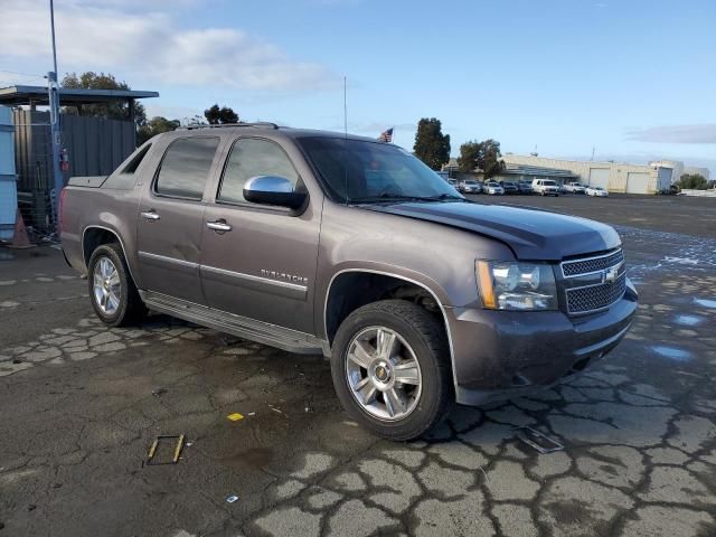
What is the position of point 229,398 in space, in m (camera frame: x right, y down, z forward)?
(-0.87, 0.89, 3.99)

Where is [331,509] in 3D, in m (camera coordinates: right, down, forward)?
(-0.12, 1.13, 2.75)

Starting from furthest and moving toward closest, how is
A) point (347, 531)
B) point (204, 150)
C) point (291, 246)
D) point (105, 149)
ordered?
point (105, 149), point (204, 150), point (291, 246), point (347, 531)

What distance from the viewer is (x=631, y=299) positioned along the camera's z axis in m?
3.98

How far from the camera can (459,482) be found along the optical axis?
3020mm

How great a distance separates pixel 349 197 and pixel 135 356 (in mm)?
2314

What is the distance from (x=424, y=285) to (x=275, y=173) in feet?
4.94

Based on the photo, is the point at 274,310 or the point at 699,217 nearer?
the point at 274,310

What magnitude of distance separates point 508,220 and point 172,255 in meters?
2.63

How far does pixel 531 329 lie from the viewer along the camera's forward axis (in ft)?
10.0

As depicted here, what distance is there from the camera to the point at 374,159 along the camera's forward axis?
14.6 ft

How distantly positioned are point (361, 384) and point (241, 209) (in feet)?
5.01

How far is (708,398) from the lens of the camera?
4.20 m

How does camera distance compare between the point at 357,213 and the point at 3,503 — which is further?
the point at 357,213

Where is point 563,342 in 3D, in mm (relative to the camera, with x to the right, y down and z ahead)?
(1096, 397, 3133)

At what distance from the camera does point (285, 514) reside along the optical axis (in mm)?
2703

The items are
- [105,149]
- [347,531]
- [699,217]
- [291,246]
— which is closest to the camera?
[347,531]

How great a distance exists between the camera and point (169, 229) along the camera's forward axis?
4652 mm

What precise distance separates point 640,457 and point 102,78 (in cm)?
4556

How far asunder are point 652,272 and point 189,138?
7.87 meters

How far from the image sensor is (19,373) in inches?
171

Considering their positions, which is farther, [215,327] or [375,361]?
[215,327]

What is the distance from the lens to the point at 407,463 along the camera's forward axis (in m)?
3.20
